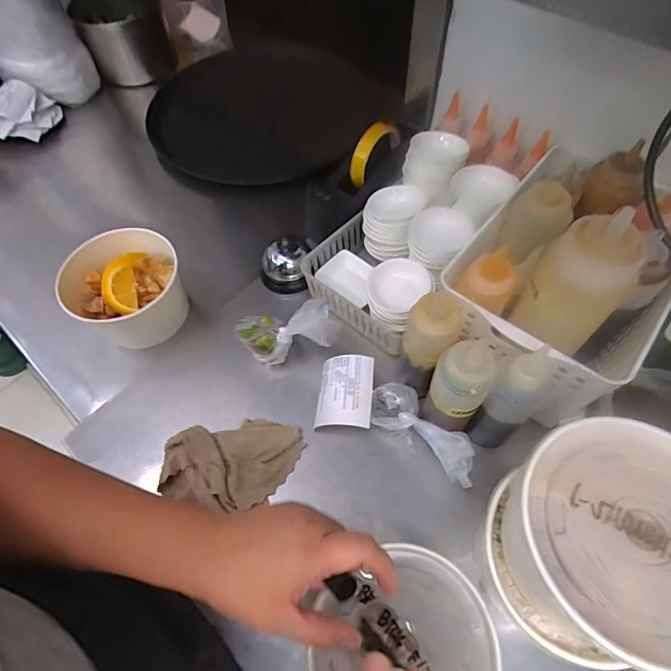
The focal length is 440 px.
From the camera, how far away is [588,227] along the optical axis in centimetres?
30.9

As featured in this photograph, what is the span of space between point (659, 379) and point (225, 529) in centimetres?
41.0

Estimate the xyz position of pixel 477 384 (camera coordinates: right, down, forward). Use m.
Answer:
(0.113, 0.039, 0.349)

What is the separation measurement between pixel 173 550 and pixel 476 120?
54.6cm

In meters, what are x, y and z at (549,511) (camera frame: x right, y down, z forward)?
(0.129, 0.107, 0.265)

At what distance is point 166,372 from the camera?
548 millimetres

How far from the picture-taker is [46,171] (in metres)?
0.814

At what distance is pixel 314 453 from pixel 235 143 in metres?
0.711

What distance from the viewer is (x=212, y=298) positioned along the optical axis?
588mm

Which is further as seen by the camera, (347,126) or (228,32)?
(347,126)

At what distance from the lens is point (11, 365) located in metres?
1.299

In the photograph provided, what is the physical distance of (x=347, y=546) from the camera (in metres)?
0.277

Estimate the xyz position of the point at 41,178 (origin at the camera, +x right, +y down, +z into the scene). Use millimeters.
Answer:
(-557, -298, 831)

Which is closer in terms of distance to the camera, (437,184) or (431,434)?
(431,434)

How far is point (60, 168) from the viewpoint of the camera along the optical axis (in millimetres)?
823

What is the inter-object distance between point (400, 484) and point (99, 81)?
0.856 metres

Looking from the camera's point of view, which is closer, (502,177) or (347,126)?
(502,177)

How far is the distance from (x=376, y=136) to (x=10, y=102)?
1.969 ft

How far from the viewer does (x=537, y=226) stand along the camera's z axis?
1.347 feet

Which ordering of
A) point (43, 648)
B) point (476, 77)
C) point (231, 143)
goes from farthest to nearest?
point (231, 143)
point (476, 77)
point (43, 648)

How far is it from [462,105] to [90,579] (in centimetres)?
59.9

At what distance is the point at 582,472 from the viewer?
0.275m

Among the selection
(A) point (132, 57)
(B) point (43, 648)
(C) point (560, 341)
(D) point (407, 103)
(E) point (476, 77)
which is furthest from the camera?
(A) point (132, 57)
